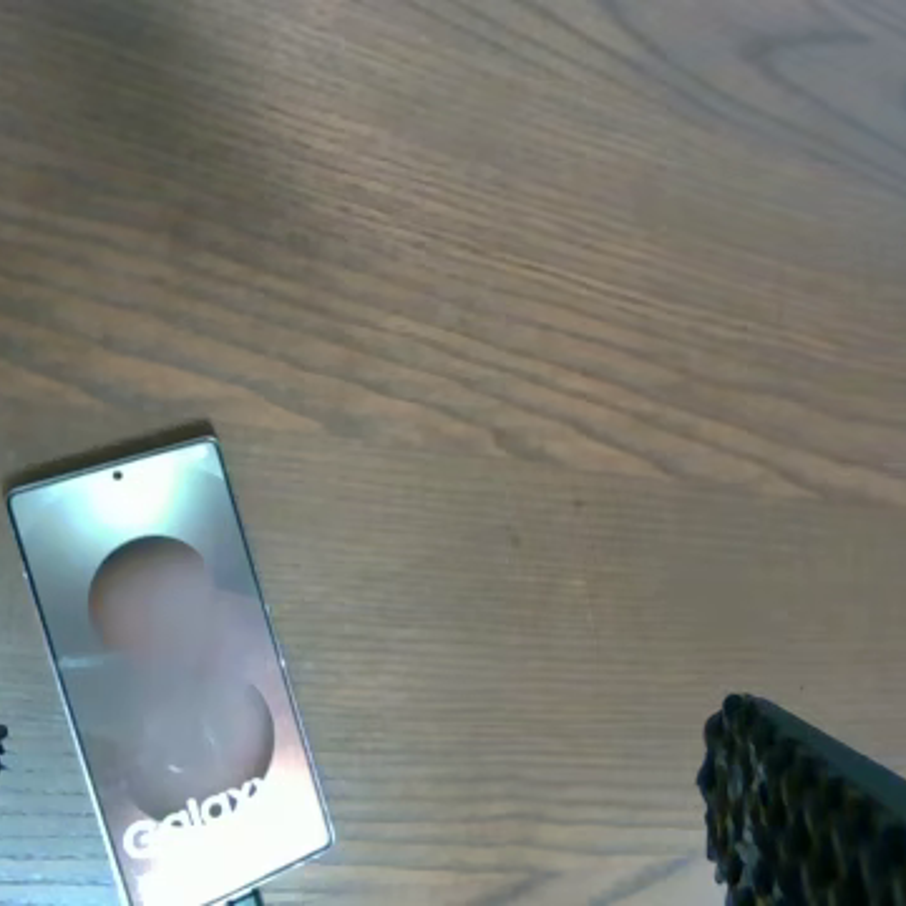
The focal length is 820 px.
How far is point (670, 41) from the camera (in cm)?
42.7
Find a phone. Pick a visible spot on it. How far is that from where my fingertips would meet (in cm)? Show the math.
Where the fingertips would meet: pixel (343, 743), depth ~ 9.5 cm
Phone: pixel (139, 567), depth ~ 28.7 cm
Forward = object depth - fingertip depth = 28.7 - 9.5 = 19.2 cm
Right of the fingertips ~ -7.3 cm
Down from the fingertips ~ 0.6 cm
Straight-line distance = sqrt(forward**2 + right**2 + down**2) = sqrt(19.2**2 + (-7.3)**2 + 0.6**2) = 20.5 cm
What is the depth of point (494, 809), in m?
0.347
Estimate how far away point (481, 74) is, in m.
0.376
